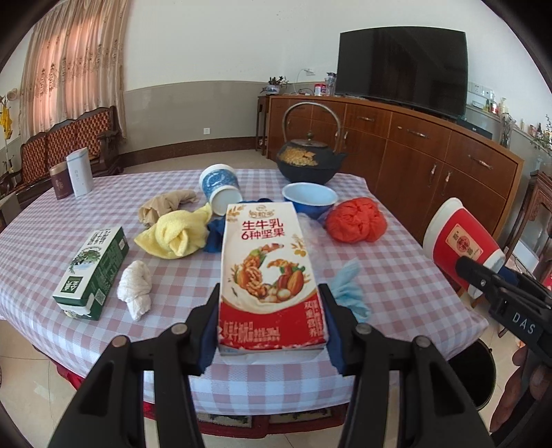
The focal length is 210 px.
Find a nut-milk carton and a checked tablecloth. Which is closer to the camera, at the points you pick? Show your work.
Nut-milk carton: pixel (269, 272), depth ≈ 11.1 cm
Checked tablecloth: pixel (397, 276), depth ≈ 23.6 cm
Depths: 11.1 < 23.6
Answer: nut-milk carton
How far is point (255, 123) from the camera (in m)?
2.566
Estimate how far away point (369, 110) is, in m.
1.023
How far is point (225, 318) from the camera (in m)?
0.090
